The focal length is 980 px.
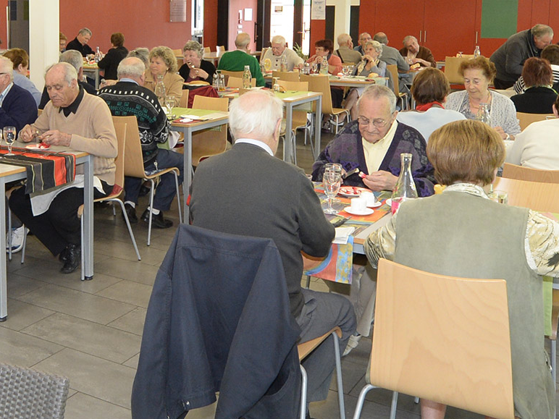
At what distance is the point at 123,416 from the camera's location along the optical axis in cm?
359

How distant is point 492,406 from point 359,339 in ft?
6.27

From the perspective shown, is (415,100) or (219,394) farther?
(415,100)

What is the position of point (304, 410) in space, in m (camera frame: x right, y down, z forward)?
(0.07, 0.61, 2.99)

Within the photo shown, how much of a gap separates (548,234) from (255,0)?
838 inches

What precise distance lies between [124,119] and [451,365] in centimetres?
368

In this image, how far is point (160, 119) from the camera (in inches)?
242

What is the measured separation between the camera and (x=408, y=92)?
42.8 feet

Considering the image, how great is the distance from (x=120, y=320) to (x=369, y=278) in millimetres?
1473

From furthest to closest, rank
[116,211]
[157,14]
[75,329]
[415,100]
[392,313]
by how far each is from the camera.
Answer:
1. [157,14]
2. [116,211]
3. [415,100]
4. [75,329]
5. [392,313]

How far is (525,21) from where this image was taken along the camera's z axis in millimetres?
19207

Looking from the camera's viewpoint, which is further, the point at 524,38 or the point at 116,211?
the point at 524,38

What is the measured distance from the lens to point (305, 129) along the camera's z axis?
11.5 metres

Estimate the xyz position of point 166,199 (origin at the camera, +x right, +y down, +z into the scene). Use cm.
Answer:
(-80, -7, 678)

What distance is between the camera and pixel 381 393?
155 inches

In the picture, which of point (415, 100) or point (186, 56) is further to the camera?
point (186, 56)

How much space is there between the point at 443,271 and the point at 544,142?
84.1 inches

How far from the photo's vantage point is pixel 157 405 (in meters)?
2.92

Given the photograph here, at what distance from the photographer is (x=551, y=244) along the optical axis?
9.00ft

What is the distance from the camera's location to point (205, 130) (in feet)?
25.1

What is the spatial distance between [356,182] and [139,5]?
655 inches

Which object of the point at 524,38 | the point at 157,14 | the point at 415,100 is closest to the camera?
the point at 415,100

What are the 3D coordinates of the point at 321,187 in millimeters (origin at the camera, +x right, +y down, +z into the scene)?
(164, -88, 4059)
